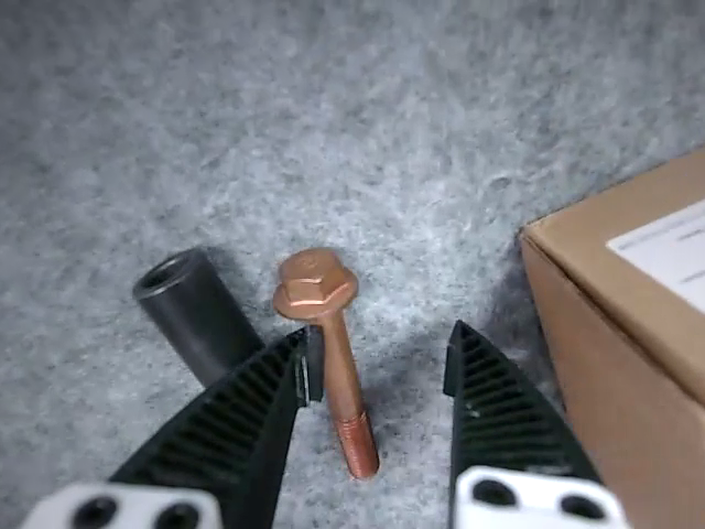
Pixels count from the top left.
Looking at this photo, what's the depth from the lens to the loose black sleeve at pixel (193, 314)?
I'd say 117 millimetres.
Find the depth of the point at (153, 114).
111 millimetres or so.
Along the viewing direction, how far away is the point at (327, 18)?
Somewhere near 106 millimetres.
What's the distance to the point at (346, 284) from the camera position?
Roughly 123 millimetres from the viewpoint.
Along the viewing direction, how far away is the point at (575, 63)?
Approximately 118 millimetres.
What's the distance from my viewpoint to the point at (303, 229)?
126 millimetres, roughly.
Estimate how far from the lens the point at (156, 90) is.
The camera is 109 millimetres from the point at (156, 90).
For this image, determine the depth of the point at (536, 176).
The depth is 128 millimetres.
